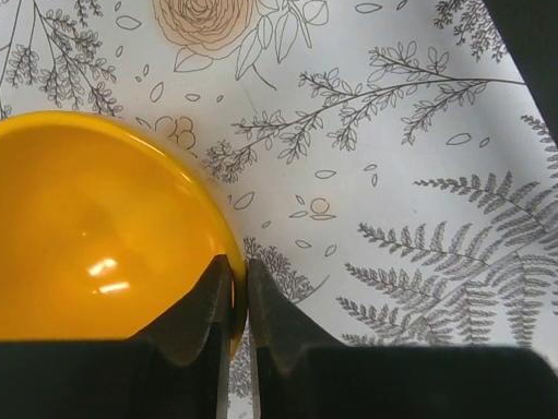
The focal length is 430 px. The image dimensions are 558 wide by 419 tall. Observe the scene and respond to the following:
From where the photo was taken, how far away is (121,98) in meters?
0.172

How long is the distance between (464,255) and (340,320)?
61 mm

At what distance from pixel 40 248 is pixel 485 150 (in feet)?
0.576

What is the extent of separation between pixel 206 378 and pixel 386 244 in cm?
12.5

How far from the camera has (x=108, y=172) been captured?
0.520 feet

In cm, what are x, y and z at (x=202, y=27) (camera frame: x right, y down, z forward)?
(-2.9, -6.8, 15.9)

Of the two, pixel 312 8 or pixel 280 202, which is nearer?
pixel 312 8

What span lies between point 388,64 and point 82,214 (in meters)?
0.129

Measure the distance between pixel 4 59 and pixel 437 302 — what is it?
0.213 m

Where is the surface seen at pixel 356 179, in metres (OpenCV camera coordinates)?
(0.031, -0.012, 0.176)

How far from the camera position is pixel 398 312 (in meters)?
0.198

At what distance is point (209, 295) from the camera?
10.5cm

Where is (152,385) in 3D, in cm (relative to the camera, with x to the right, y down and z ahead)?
(-1.2, 1.7, 4.1)

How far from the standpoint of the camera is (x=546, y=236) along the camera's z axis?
7.02 inches

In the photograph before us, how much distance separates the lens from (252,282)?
0.117m

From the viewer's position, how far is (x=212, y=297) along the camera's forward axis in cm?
10.3

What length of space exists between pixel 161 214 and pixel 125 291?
3.8 cm

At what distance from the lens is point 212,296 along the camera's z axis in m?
0.104

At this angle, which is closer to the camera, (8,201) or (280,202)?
(8,201)

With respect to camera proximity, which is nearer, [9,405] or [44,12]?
[9,405]

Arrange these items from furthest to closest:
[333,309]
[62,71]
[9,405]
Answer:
1. [333,309]
2. [62,71]
3. [9,405]

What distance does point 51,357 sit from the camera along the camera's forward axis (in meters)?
0.031

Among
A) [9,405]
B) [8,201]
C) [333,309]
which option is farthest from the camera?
[333,309]
